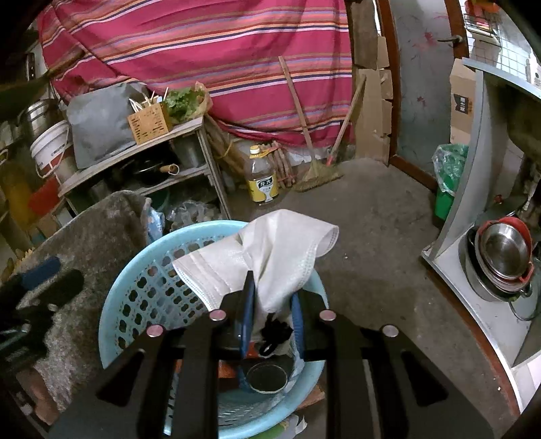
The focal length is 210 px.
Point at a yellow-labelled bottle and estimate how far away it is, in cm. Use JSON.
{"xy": [260, 174], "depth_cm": 104.5}
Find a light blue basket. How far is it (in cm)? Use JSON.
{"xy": [147, 294], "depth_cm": 23.7}
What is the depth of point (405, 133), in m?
1.063
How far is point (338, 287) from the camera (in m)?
0.721
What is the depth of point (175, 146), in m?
0.802
